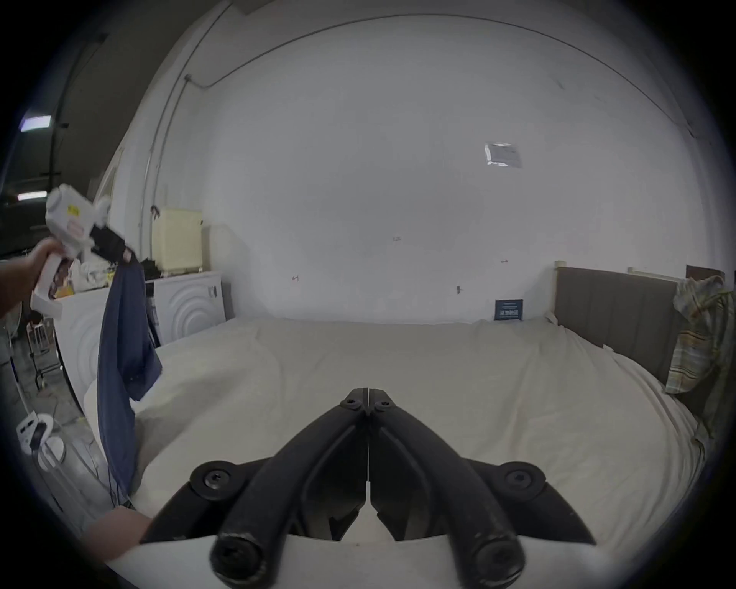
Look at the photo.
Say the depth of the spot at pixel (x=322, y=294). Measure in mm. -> 1309
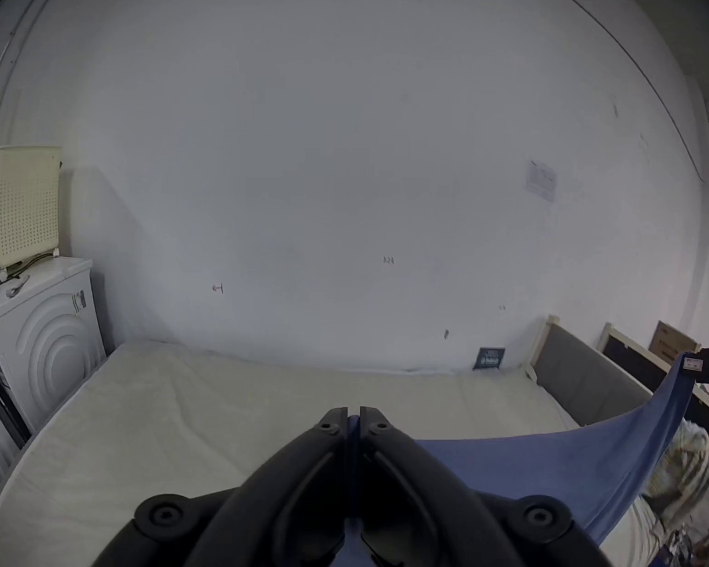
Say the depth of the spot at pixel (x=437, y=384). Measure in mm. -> 1011
